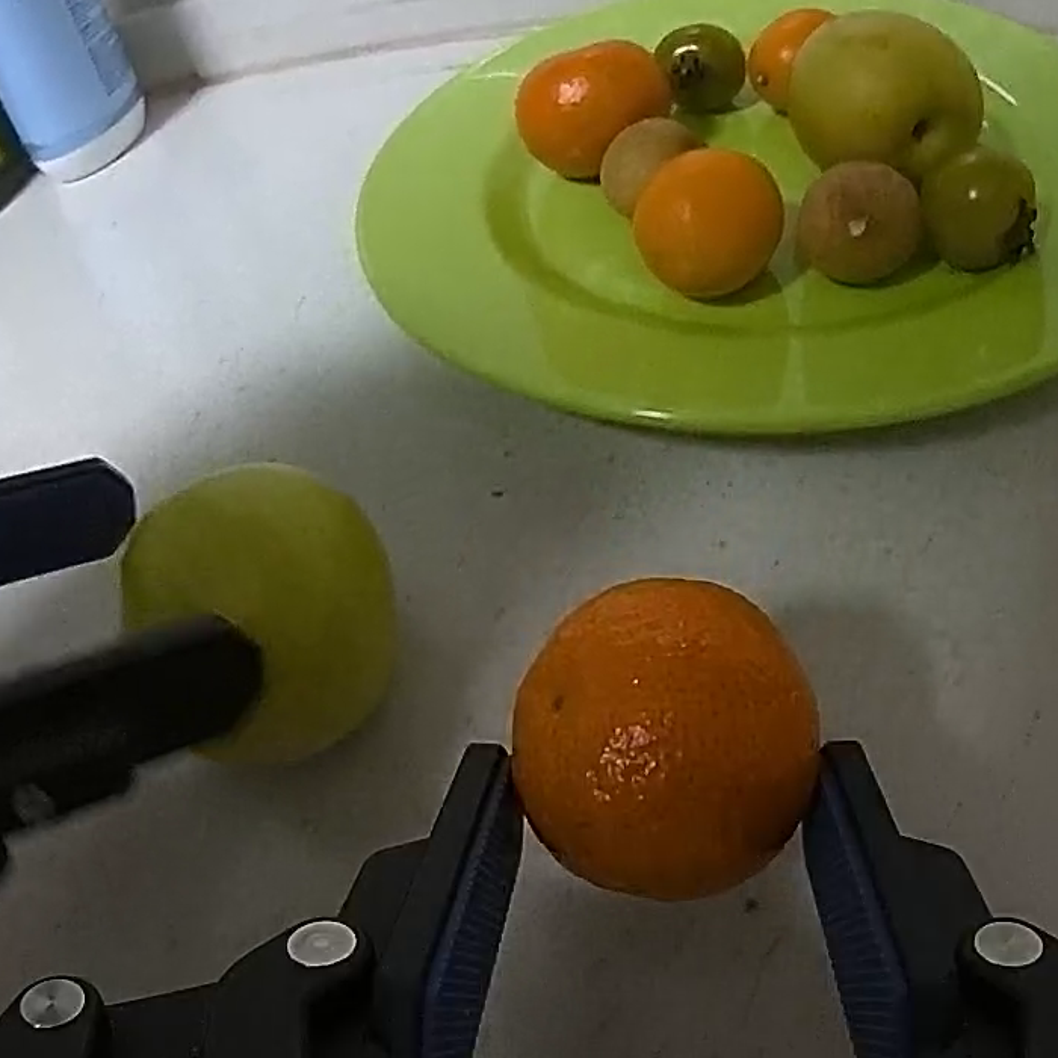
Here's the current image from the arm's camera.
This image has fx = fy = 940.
Query: Turning the camera which way, left or right, would succeed in moving the green apple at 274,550 toward the centre of the frame? Format: JSON
Result: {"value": "left"}
Query: On the horizontal interval spanning the centers of the green apple and the orange at 661,708, which end, right or left, is the orange at 661,708 at? Format: JSON
Result: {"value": "right"}
